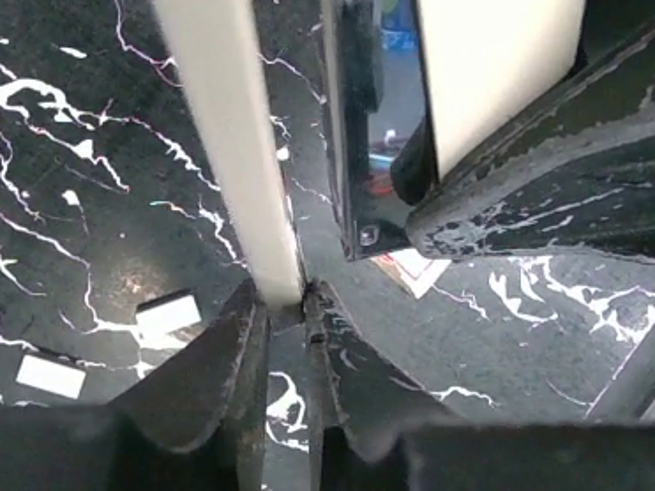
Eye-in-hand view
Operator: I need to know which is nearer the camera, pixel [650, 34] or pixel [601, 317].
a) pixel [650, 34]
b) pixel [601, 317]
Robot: a
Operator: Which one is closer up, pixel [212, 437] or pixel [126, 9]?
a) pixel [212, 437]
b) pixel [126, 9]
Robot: a
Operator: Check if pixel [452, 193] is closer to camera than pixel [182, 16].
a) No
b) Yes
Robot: a
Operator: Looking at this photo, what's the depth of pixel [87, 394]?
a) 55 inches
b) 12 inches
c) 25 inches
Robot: b
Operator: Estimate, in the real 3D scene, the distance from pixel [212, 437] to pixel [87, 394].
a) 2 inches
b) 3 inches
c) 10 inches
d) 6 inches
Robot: c
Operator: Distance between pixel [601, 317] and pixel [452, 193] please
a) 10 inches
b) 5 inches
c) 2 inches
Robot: a
